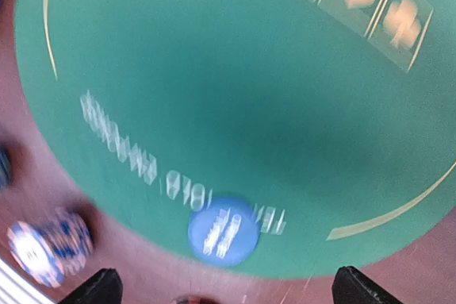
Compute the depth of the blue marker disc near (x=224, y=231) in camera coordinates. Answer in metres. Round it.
The distance from the camera to the blue marker disc near (x=224, y=231) is 0.17 meters.
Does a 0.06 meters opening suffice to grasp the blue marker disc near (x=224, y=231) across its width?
yes
